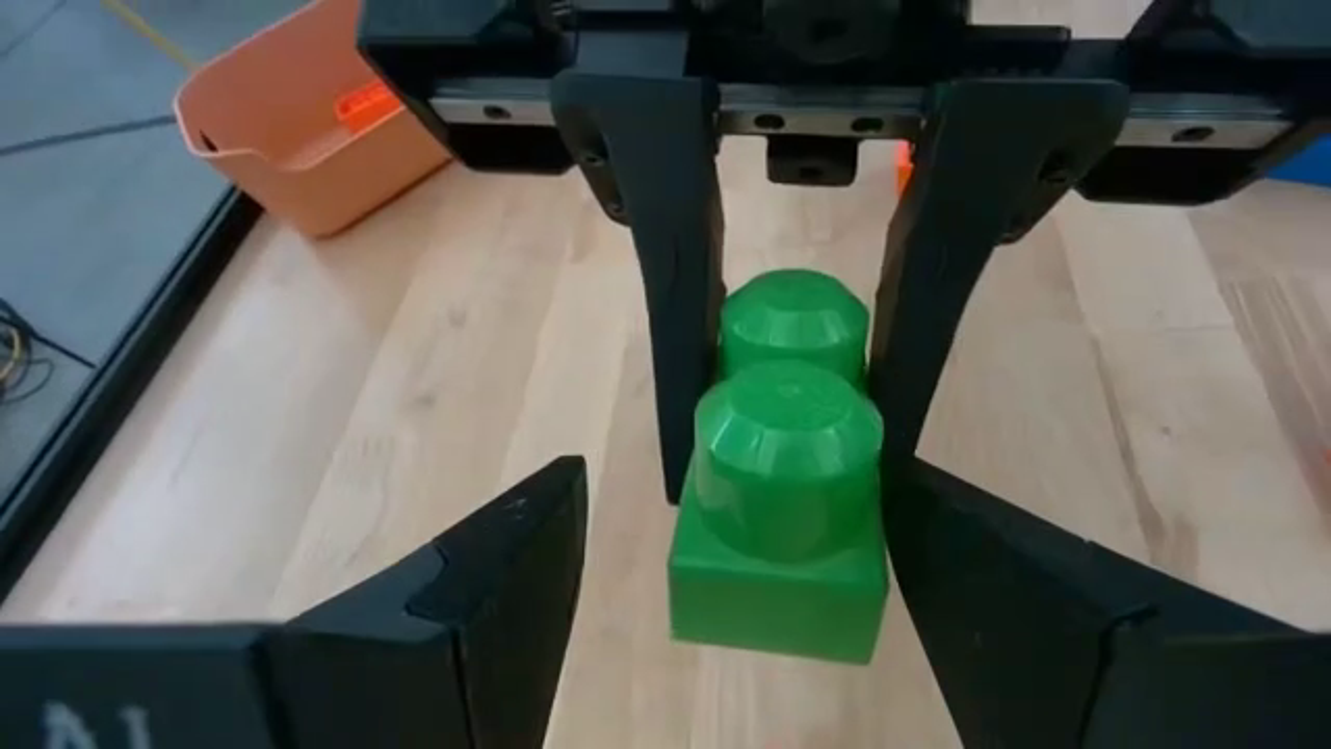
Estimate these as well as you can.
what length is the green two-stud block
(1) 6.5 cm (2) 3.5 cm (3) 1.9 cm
(1)
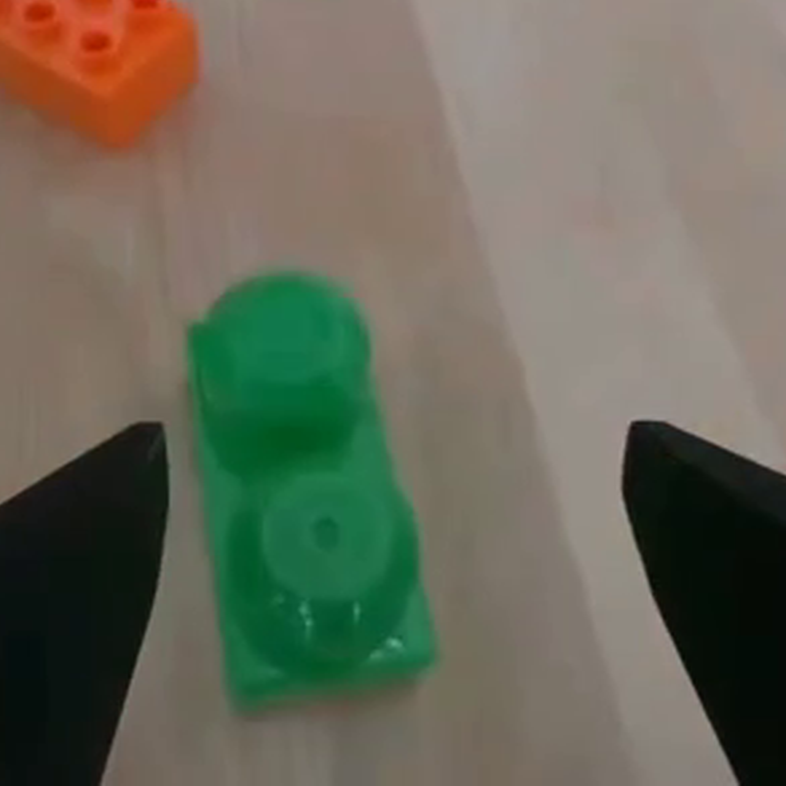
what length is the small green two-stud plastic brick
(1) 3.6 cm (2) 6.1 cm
(2)
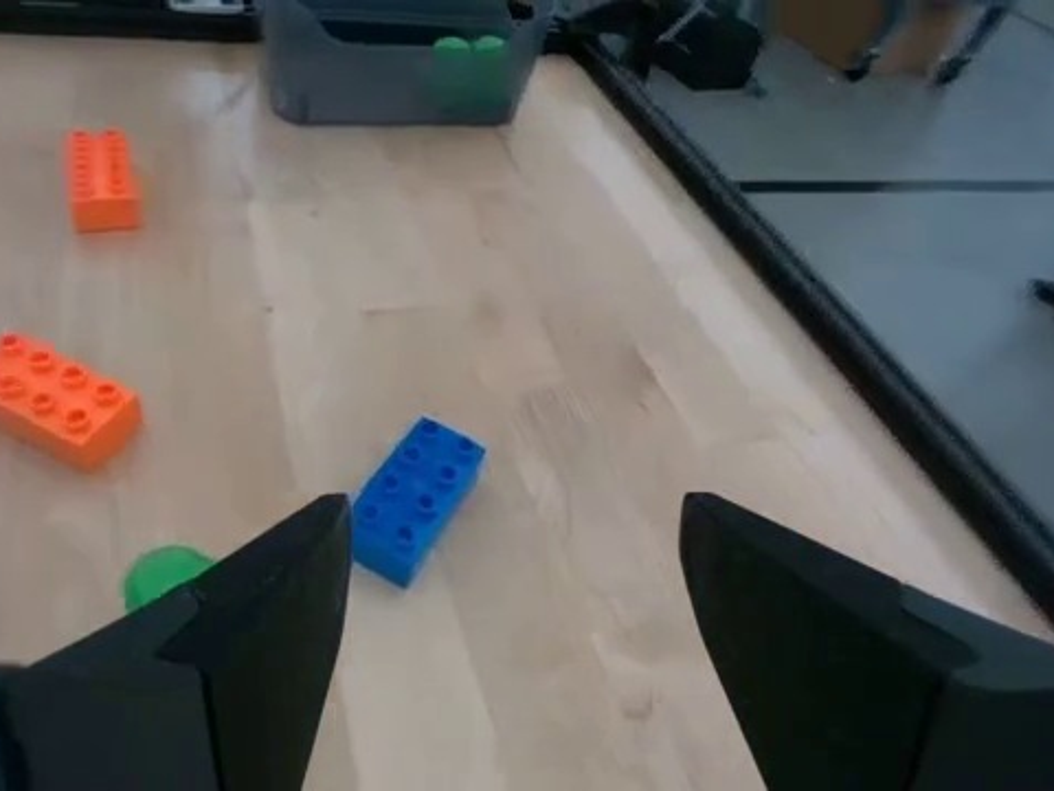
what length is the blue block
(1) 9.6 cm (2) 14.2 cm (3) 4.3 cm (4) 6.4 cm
(4)
